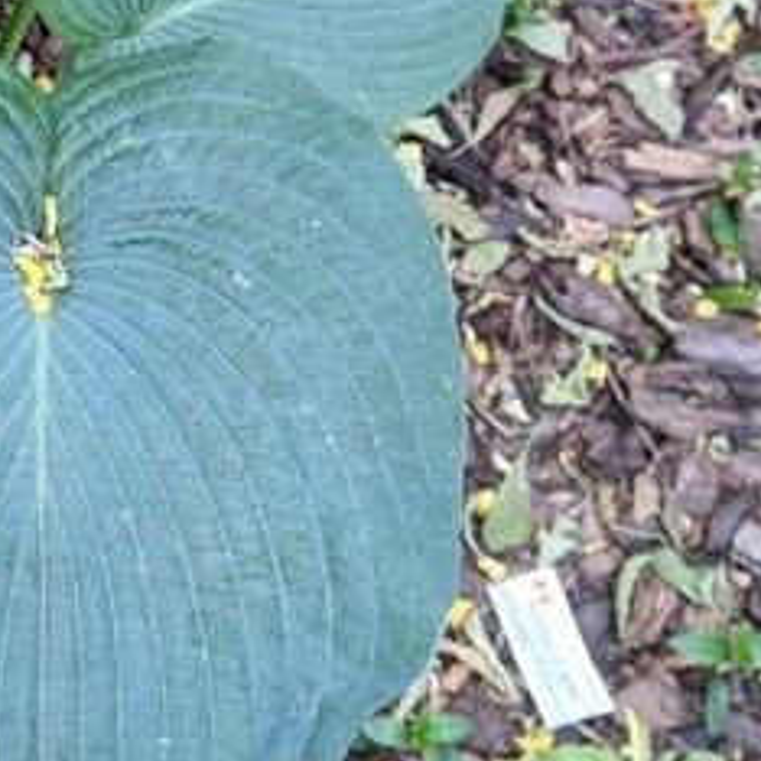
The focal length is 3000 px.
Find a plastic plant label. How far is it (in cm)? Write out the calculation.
Location: (551, 648)
Opposite edges: (515, 577), (583, 720)
Size in the image = √((583 - 515)² + (720 - 577)²) = 158 px
Physical size ≈ 5.6 cm
Distance = focal length · physical size / size in the image = 3000 · 5.6 / 158 = 106.3 cm
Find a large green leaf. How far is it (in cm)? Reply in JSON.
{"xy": [56, 512], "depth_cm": 81.8}
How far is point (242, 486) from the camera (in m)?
0.821
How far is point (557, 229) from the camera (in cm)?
113.1
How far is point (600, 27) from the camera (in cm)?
116.6
